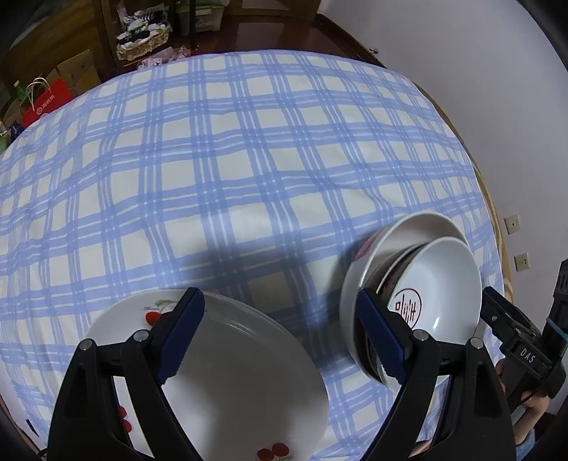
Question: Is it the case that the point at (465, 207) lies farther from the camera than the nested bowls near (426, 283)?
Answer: yes

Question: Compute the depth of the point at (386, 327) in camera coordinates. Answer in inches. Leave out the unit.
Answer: 3.0

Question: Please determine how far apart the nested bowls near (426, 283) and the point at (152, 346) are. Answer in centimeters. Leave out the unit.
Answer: 19.2

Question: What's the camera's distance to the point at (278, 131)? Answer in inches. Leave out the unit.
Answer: 8.2

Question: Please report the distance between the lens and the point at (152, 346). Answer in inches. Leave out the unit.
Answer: 2.4

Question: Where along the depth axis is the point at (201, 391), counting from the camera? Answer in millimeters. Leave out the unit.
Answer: 128

